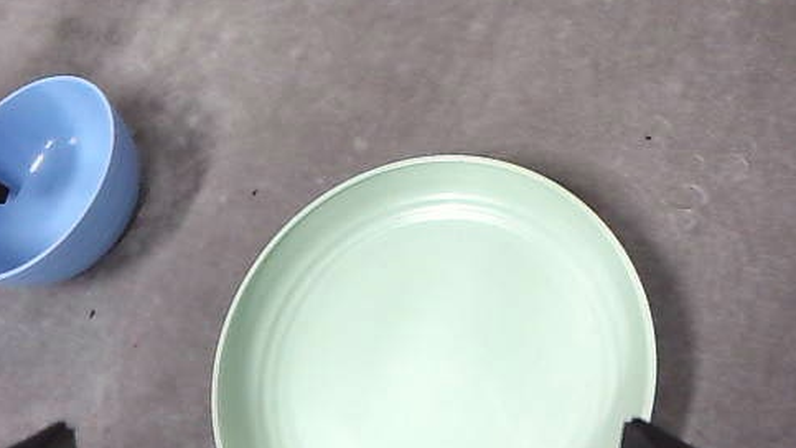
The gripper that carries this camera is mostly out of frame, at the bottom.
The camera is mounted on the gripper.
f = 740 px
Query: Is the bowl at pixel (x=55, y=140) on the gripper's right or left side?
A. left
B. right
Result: A
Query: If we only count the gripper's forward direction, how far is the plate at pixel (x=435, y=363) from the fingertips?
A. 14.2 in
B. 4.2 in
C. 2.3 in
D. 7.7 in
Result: D
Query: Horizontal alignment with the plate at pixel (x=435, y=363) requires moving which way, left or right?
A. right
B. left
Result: A
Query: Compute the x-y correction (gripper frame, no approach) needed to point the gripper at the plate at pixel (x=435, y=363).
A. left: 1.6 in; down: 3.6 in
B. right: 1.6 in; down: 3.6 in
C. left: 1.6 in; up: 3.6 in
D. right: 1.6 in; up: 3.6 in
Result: B
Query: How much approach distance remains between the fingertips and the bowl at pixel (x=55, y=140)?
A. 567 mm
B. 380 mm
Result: B
